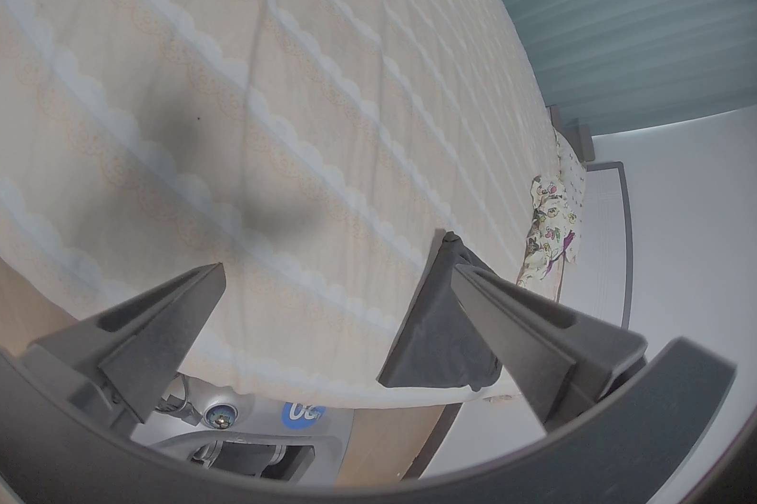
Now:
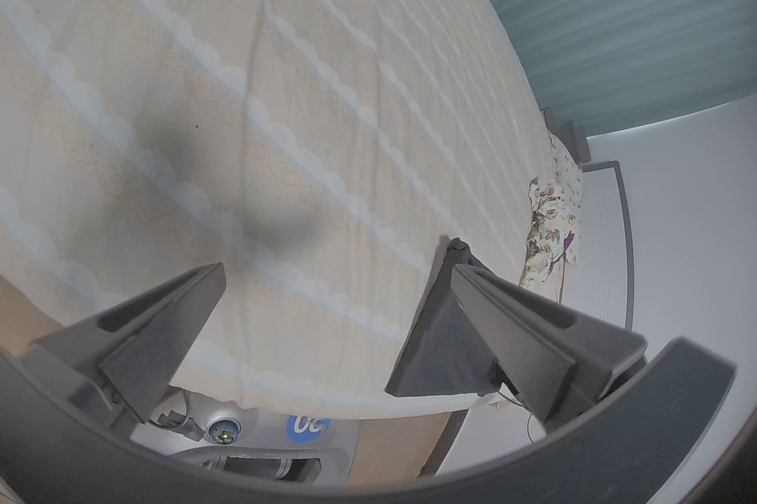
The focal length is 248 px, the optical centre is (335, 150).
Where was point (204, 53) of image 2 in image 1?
[207, 45]
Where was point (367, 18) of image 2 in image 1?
[371, 10]
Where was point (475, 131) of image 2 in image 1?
[478, 126]
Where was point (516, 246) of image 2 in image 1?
[515, 244]
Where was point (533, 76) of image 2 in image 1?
[539, 72]
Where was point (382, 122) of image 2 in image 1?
[383, 116]
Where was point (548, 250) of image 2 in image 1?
[547, 249]
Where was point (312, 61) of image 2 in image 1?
[314, 54]
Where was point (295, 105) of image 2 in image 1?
[297, 98]
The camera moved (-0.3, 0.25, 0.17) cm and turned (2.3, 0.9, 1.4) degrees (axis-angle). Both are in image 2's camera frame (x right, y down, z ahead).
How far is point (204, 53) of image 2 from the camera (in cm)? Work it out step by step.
Same point in image 1: (207, 45)
Lens distortion: too large to triangulate
Estimated depth ≈ 14.8 cm
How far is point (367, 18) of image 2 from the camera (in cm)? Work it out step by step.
Same point in image 1: (371, 10)
Lens distortion: too large to triangulate
Estimated depth ≈ 26.8 cm
